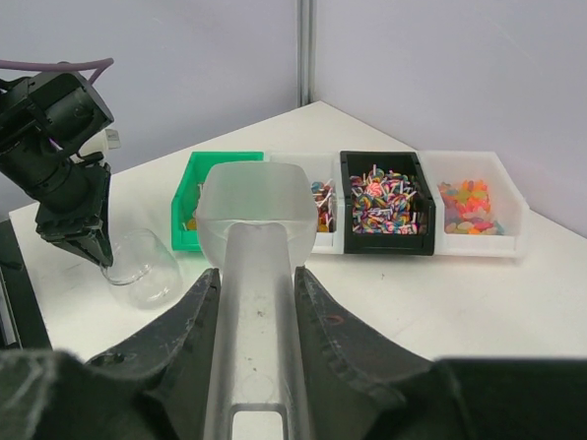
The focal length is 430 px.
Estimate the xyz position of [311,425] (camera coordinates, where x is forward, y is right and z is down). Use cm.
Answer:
(8.8, 0.4, 4.3)

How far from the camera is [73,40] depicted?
67.7 centimetres

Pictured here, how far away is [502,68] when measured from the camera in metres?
0.645

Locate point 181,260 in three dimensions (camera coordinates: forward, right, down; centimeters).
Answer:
(60.8, -16.4, 5.9)

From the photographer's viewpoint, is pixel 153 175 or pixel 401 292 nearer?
pixel 401 292

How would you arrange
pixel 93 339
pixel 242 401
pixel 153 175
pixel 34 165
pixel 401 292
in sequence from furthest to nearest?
pixel 153 175 > pixel 401 292 > pixel 93 339 > pixel 34 165 > pixel 242 401

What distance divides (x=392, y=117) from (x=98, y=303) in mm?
632

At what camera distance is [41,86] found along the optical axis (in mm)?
366

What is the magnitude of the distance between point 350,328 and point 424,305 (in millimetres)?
489

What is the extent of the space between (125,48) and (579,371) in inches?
32.78

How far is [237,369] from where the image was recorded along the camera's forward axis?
110 millimetres

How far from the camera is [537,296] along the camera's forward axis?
1.840 feet

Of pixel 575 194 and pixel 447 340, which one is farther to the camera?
pixel 575 194

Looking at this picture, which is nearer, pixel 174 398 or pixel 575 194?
pixel 174 398

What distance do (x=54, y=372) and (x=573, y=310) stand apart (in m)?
0.634

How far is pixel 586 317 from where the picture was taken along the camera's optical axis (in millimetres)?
536

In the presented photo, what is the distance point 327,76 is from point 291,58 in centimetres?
9.3

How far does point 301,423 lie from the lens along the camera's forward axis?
9.8cm

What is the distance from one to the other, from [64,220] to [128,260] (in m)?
0.105

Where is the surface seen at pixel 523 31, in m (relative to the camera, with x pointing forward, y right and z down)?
(0.600, 0.310, -0.256)

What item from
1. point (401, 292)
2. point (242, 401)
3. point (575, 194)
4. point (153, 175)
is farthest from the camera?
point (153, 175)

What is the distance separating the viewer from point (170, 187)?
75.3 centimetres

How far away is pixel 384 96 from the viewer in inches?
33.55
